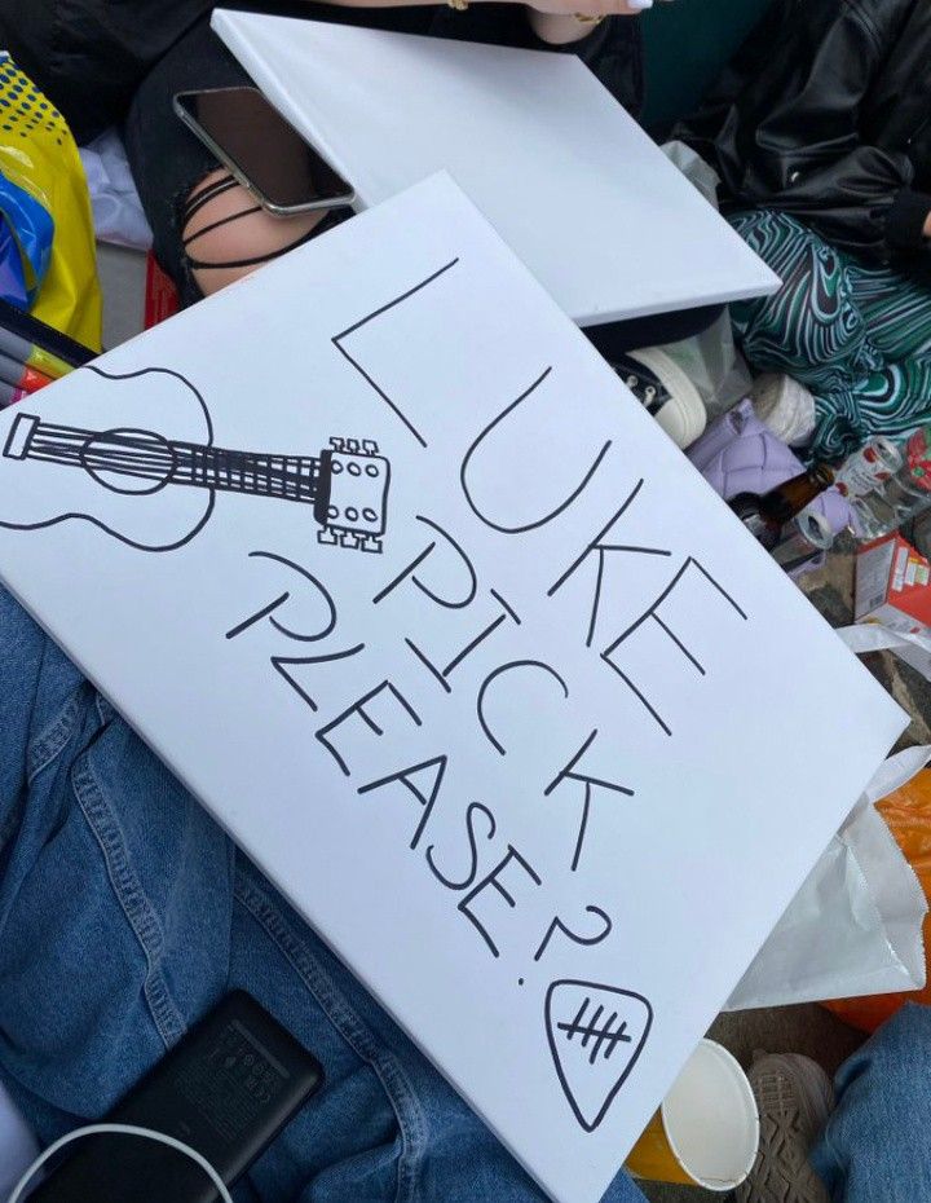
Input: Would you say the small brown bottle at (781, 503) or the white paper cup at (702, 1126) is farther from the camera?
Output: The small brown bottle is further away.
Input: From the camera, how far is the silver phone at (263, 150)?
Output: Roughly 727 millimeters.
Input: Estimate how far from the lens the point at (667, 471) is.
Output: It's about 616 millimeters away.
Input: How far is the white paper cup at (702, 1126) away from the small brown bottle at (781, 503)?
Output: About 579 millimeters.
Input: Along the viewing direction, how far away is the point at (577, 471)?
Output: The camera is 591 millimeters from the point at (577, 471).
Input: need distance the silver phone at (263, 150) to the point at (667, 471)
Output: Close to 346 millimeters.
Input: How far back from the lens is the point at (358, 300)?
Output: That's 566 millimeters.
